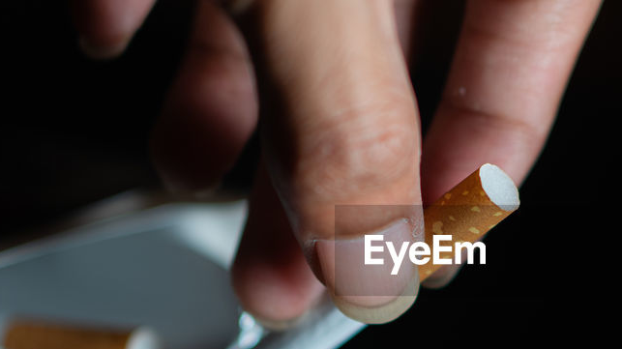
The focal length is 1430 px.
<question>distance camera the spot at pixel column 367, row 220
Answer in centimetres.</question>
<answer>approximately 17.6 cm</answer>
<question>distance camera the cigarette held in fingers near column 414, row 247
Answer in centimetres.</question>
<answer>approximately 18.3 cm</answer>
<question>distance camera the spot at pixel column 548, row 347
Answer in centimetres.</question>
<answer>approximately 29.5 cm</answer>
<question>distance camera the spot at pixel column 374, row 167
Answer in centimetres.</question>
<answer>approximately 17.2 cm</answer>
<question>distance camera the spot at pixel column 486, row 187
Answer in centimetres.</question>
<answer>approximately 17.2 cm</answer>
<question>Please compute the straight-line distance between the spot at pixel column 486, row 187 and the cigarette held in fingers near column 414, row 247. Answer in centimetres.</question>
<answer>approximately 1.6 cm</answer>
